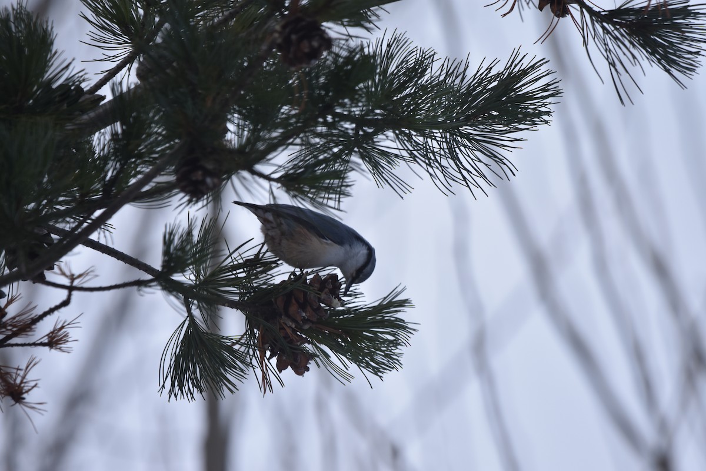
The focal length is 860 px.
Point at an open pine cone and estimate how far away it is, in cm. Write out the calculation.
Location: (297, 321)
Opposite edges: (276, 368), (330, 273)
Size in pixels = √((330 − 276)² + (368 − 273)²) = 109 px
Actual size ≈ 7.8 cm
Distance = focal length × actual size ÷ size in pixels = 860 × 7.8 ÷ 109 = 61.5 cm
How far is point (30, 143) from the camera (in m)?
0.460
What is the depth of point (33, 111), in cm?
50.1
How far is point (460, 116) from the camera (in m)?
0.577
